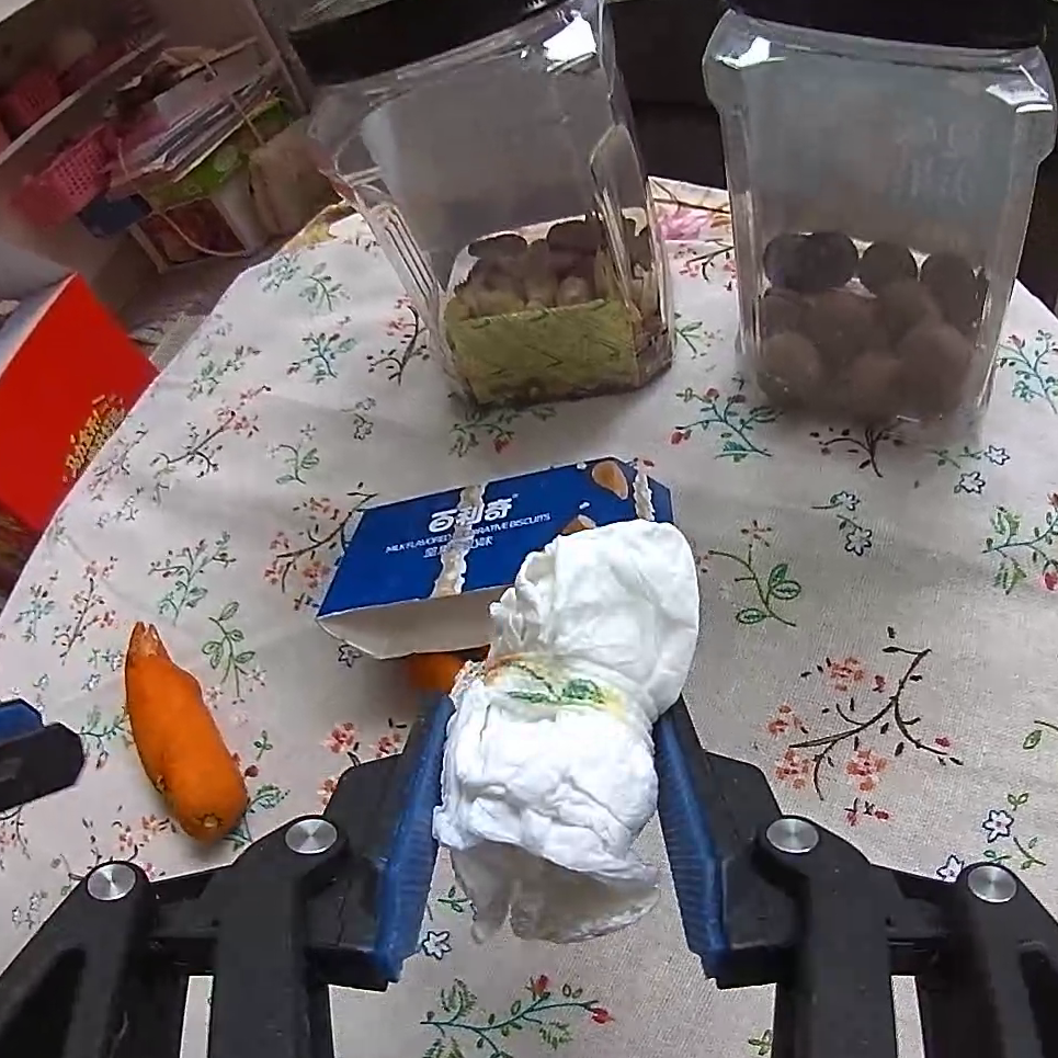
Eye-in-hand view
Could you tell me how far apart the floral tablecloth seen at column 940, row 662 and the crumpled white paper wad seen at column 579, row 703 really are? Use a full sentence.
distance from the floral tablecloth seen at column 940, row 662 to the crumpled white paper wad seen at column 579, row 703 is roughly 12.9 centimeters
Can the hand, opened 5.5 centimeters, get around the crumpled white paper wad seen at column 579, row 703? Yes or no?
Yes.
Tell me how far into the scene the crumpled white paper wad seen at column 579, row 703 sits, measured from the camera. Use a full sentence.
The depth of the crumpled white paper wad seen at column 579, row 703 is 9.8 centimeters.
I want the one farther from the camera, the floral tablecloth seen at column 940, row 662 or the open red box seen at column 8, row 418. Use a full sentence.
Of the floral tablecloth seen at column 940, row 662 and the open red box seen at column 8, row 418, the more remote from the camera is the open red box.
